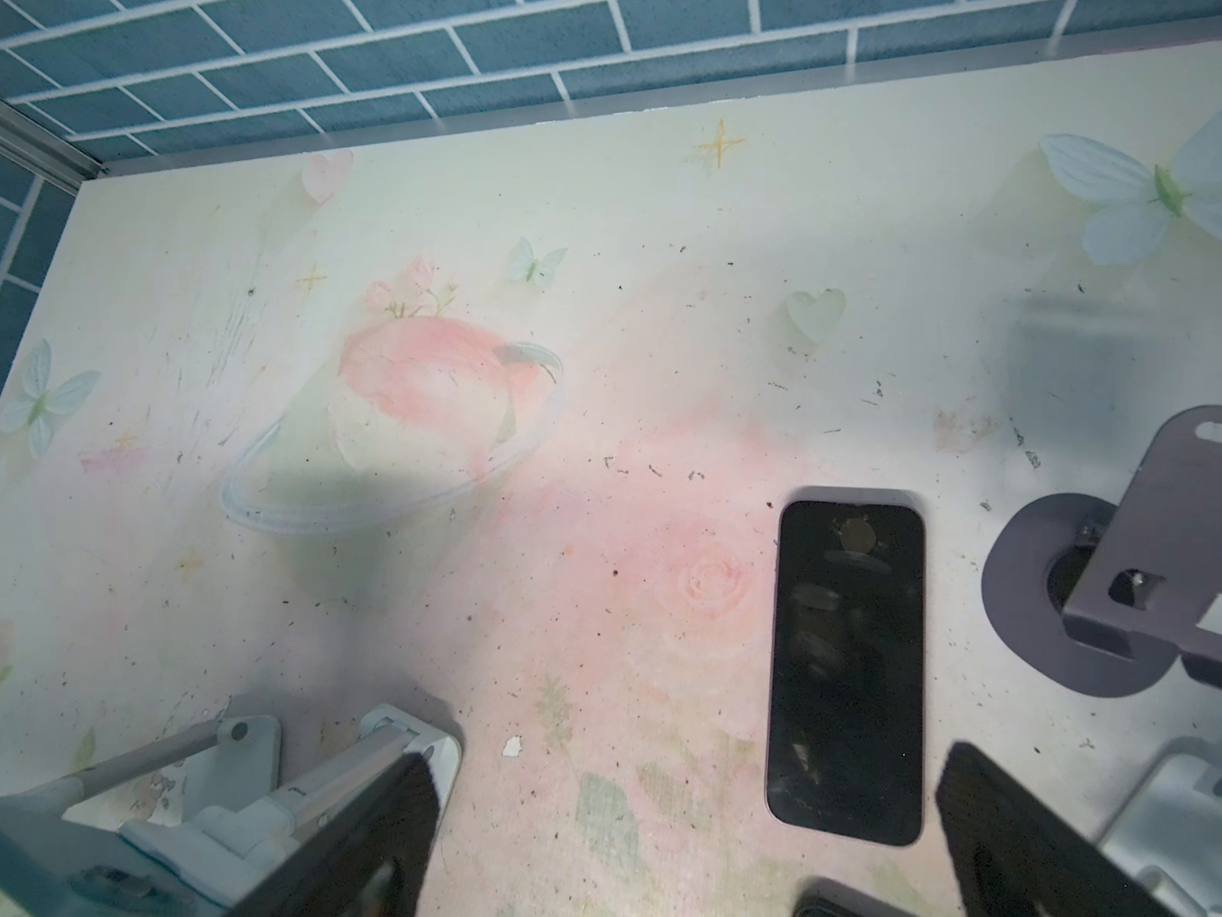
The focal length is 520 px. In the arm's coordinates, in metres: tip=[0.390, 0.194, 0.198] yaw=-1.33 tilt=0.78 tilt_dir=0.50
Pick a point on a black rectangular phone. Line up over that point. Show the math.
Black rectangular phone: pixel (847, 692)
Spot straight below the gripper: (763, 688)
Offset right in the image ≈ 0.041 m
Offset up in the image ≈ -0.001 m
Image right, in the arm's axes = (cos(yaw), sin(yaw)) = (cos(-1.33), sin(-1.33)) = (0.238, -0.971)
Image up, in the arm's axes = (-sin(yaw), cos(yaw)) = (0.971, 0.238)
Move = offset right × image right + offset up × image up = 0.041 × (0.238, -0.971) + (-0.001) × (0.971, 0.238) = (0.009, -0.040) m
Target = tip + move = (0.390, 0.194) + (0.009, -0.040) = (0.399, 0.154) m
Length of the move = √(0.009² + (-0.040)²) = 0.041 m
Lined up before the move (within 0.02 m)? 0.041 ≥ 0.02, so no
